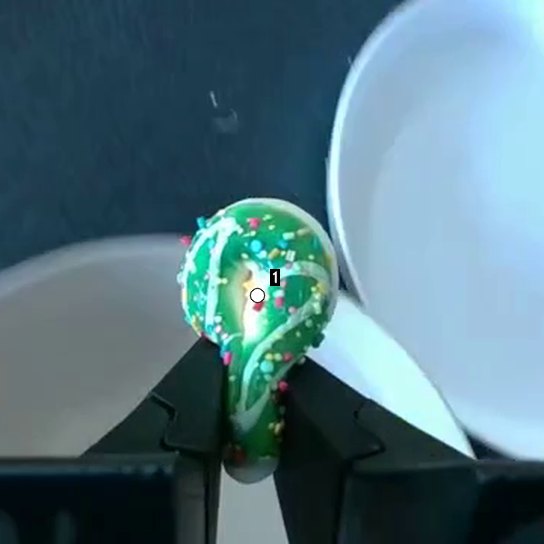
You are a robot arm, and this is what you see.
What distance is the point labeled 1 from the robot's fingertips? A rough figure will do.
30 mm
